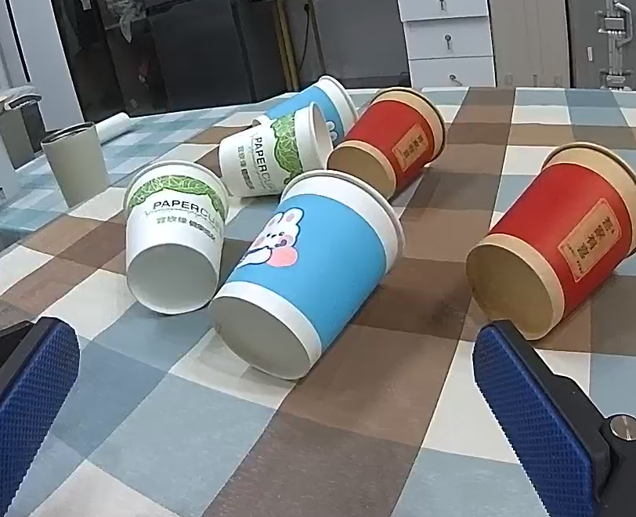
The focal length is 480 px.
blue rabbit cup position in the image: x=308, y=269
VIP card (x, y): Not in the image.
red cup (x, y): x=559, y=237
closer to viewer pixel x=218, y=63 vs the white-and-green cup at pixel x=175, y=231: The white-and-green cup at pixel x=175, y=231.
